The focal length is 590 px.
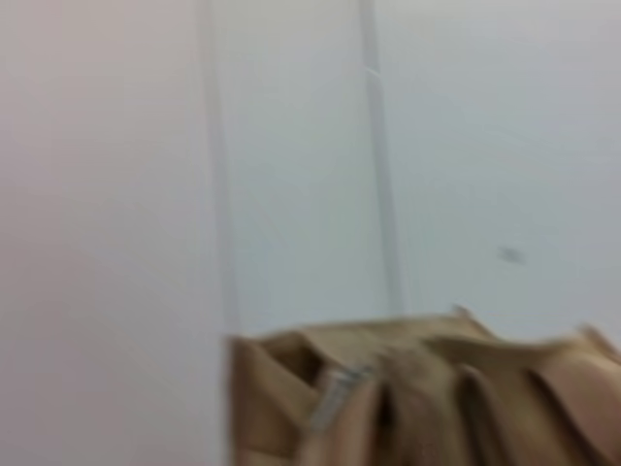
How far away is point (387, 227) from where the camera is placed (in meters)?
0.754

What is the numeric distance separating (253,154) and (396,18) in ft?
0.953

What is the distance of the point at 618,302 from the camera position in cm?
68.4

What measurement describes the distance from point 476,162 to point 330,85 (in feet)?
0.672

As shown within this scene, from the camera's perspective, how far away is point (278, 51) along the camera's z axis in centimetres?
65.1

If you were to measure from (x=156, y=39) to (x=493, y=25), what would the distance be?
40.4cm

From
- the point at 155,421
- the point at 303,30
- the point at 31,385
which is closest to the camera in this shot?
the point at 31,385

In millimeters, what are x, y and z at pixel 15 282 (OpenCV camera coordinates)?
(-212, 35, 438)

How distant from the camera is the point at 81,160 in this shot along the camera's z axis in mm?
483

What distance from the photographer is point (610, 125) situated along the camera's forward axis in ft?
2.220

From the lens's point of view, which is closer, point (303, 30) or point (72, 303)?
point (72, 303)

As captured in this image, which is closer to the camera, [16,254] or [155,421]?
[16,254]

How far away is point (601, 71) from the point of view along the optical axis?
0.673m

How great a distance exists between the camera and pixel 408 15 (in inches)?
29.39

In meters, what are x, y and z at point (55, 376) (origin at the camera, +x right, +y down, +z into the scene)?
(-0.187, 0.106, 0.451)

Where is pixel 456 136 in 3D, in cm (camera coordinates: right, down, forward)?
(19.0, -12.4, 74.0)

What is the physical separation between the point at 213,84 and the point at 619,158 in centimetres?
45.9

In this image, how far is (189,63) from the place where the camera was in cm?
56.8

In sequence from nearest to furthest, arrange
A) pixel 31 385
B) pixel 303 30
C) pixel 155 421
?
pixel 31 385 → pixel 155 421 → pixel 303 30

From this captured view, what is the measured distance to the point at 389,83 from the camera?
0.762m

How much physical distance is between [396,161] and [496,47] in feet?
0.585

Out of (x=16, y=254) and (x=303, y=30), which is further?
(x=303, y=30)

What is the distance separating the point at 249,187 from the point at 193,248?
0.094 m
